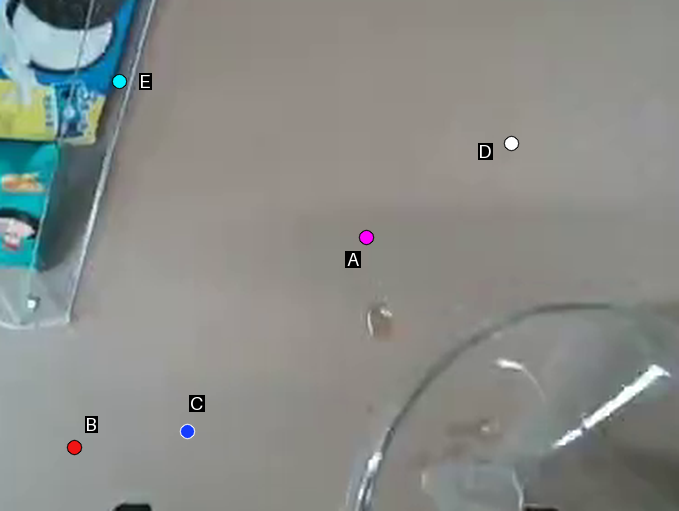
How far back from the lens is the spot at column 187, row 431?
~0.371 meters
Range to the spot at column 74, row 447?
~0.470 meters
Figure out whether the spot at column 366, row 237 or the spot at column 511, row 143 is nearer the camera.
The spot at column 511, row 143
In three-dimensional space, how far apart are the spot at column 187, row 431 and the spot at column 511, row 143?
~0.236 meters
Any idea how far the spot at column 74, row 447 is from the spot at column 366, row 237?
~0.303 meters
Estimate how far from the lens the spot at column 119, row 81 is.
~0.377 meters
